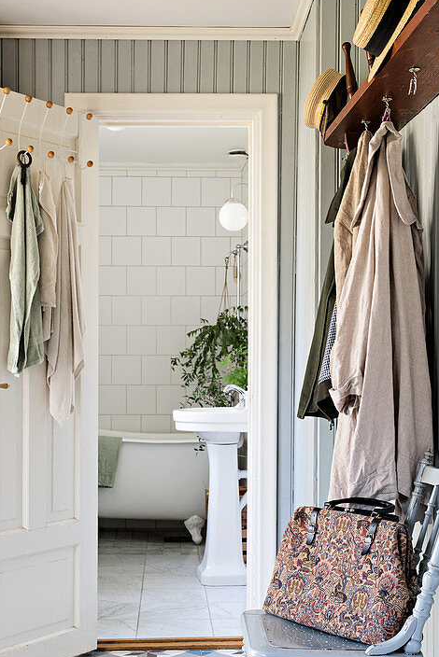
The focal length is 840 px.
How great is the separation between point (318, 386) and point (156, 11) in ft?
5.53

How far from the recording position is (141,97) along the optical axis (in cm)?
344

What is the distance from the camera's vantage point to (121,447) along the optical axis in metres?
5.20

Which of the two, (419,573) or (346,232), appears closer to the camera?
(419,573)

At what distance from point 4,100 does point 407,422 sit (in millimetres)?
1880

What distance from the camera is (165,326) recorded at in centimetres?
603

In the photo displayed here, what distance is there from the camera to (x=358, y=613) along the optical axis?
6.43 ft

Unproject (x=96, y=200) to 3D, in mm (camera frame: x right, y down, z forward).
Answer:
(-503, -525, 3464)

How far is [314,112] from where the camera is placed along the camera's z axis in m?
2.79

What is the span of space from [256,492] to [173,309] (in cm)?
281

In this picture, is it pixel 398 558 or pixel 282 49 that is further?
pixel 282 49

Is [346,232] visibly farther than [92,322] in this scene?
No

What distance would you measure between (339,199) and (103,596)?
250cm

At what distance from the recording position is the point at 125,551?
5160mm

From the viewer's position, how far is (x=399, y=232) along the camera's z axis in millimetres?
2264

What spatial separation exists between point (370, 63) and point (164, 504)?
11.4ft

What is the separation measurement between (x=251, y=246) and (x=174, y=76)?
76cm

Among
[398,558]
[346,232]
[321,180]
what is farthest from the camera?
[321,180]

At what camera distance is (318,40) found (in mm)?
3038

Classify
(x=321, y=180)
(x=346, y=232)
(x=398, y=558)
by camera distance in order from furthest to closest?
(x=321, y=180)
(x=346, y=232)
(x=398, y=558)

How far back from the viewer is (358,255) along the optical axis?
7.50ft

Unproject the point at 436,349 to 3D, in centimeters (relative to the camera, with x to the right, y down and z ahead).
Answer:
(59, 6, 231)

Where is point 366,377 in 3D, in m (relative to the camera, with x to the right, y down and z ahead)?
(0.38, 0.13, 2.18)
